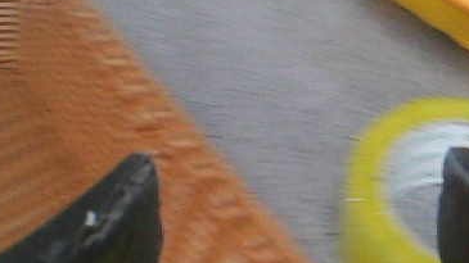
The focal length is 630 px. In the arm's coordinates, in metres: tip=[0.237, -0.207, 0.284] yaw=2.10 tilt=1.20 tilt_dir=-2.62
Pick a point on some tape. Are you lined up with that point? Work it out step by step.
Tape: at (388, 255)
Where the gripper would land, going straight down: below the picture
Error right in the picture ≈ 0.042 m
Error up in the picture ≈ 0.068 m
Picture right, in the arm's axes = (cos(yaw), sin(yaw)) = (cos(2.10), sin(2.10)) = (-0.505, 0.863)
Picture up, in the arm's axes = (-sin(yaw), cos(yaw)) = (-0.863, -0.505)
Move = error right × picture right + error up × picture up = 0.042 × (-0.505, 0.863) + 0.068 × (-0.863, -0.505) = (-0.080, 0.002) m
New position = tip + move = (0.237, -0.207) + (-0.080, 0.002) = (0.157, -0.205) m
Length of the move = √((-0.080)² + 0.002²) = 0.080 m
Lined up (within 0.02 m)? 0.080 ≥ 0.02, so no
